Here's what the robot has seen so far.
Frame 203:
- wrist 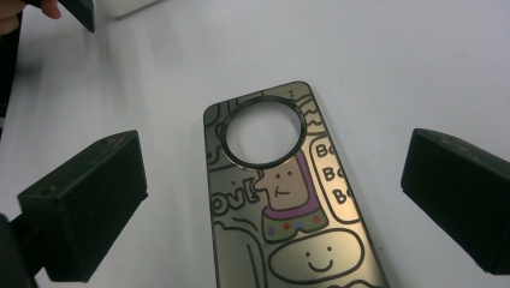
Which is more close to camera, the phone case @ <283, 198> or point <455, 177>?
Point <455, 177>.
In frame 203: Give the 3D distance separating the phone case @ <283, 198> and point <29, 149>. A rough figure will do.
About 23 cm.
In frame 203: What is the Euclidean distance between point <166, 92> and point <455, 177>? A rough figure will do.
About 21 cm.
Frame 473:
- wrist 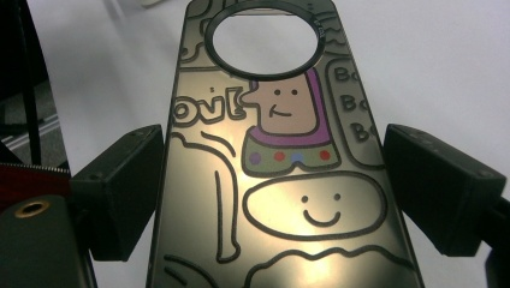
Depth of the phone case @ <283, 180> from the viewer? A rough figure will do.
About 8 cm.
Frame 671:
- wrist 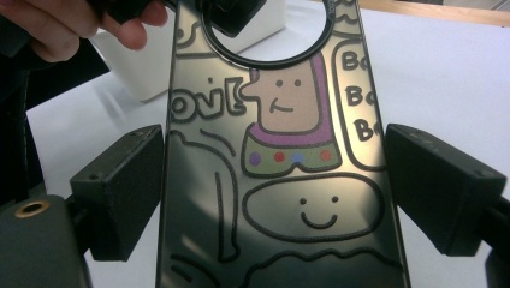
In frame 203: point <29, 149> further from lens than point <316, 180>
Yes.
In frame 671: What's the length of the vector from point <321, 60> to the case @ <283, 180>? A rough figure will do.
About 5 cm.
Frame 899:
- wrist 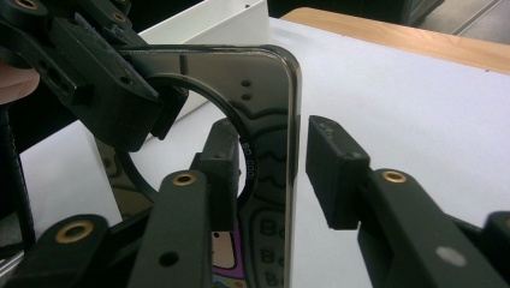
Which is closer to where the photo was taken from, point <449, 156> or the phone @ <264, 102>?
The phone @ <264, 102>.
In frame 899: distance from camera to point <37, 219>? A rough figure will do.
About 30 cm.
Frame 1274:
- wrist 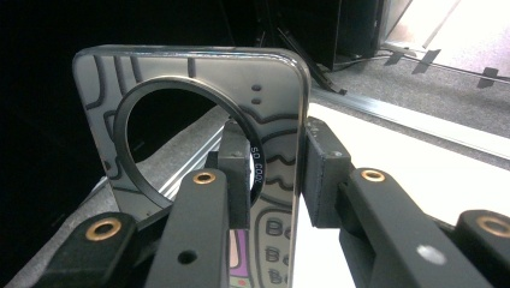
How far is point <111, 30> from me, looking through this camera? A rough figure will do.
About 81 cm.
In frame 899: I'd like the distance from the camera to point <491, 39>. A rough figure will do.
About 142 cm.
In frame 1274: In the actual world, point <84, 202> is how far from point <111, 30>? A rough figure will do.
About 77 cm.
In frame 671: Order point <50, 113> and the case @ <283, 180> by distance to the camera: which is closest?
The case @ <283, 180>.
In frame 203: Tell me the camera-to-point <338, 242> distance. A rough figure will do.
About 13 cm.
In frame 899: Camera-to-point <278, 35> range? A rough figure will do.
About 48 cm.
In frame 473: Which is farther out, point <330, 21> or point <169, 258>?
Point <330, 21>.
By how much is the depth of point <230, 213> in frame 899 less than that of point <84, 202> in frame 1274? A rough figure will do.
108 cm.
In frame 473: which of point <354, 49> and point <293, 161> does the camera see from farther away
Point <354, 49>.
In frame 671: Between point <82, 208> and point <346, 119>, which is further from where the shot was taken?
Point <346, 119>.
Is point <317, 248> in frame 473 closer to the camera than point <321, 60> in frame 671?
Yes.
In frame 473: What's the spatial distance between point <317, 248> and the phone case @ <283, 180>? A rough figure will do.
About 2 cm.
